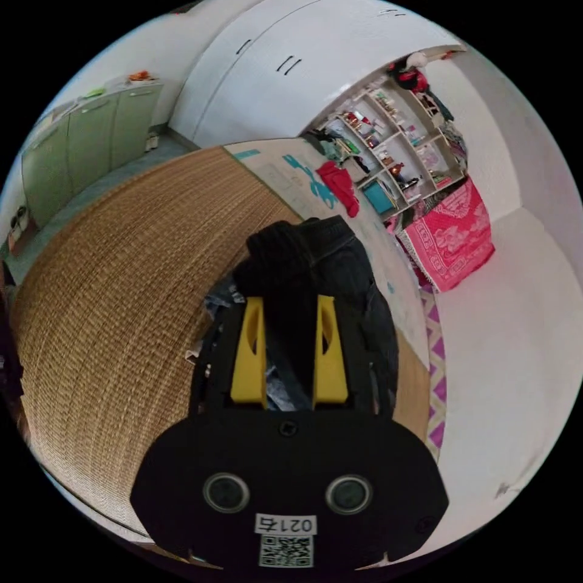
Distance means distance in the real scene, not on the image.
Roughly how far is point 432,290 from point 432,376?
1.433 m

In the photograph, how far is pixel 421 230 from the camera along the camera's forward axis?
6.169 ft

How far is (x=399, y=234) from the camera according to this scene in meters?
2.073

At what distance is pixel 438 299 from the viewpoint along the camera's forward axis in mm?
2187

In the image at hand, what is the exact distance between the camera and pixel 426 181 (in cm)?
177.1

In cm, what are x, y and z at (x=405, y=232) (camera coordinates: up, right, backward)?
(90.2, 157.1, -200.1)

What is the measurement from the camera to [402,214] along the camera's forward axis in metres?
2.091

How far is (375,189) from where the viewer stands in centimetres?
215.5

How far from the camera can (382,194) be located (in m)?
2.149

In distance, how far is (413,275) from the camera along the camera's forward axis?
2.331 metres

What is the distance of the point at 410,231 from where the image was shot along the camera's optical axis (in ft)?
6.416

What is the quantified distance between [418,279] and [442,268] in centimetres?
45.9

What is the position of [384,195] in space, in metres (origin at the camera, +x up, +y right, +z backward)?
(1.566, 1.413, -2.154)

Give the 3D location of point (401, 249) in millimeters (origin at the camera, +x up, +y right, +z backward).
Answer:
(722, 1640, -2247)

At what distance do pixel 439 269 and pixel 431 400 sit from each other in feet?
6.144

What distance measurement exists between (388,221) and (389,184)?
0.612m
